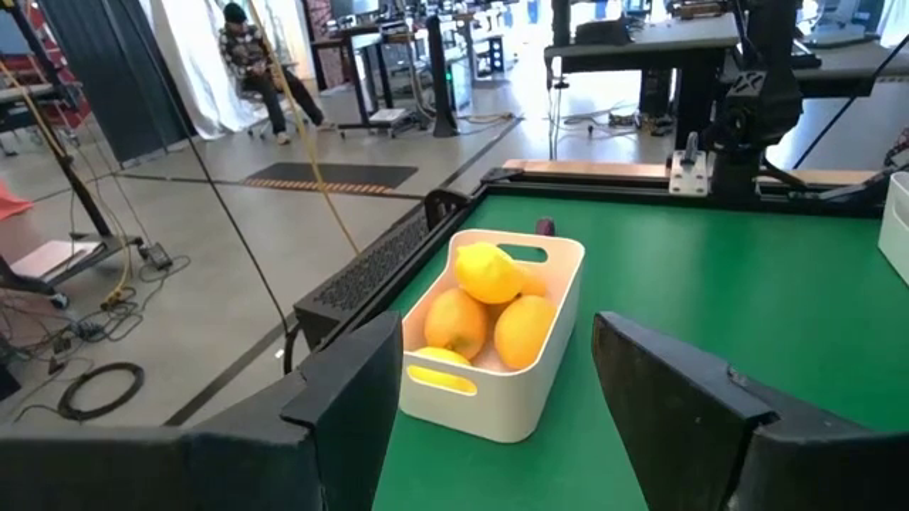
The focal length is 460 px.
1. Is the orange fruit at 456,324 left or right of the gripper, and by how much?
1.3 cm left
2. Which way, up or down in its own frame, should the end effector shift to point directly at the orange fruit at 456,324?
down
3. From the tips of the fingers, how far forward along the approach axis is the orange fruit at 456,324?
26.3 cm
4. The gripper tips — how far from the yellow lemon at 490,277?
29.7 cm
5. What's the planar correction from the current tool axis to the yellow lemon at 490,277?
1.7 cm right, 9.8 cm down
